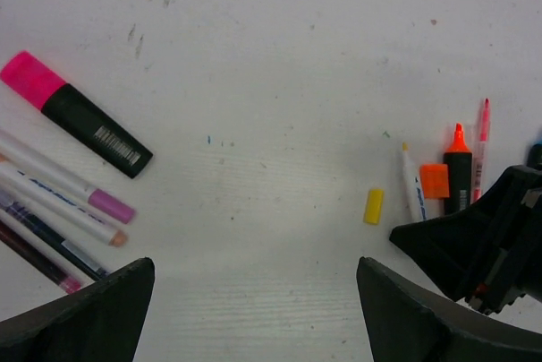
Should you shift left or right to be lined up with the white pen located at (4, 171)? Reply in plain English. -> The white pen located at (4, 171) lies to the gripper's left.
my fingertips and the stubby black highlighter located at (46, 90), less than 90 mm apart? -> No
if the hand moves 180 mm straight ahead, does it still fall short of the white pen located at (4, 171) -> No
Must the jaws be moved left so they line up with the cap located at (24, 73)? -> Yes
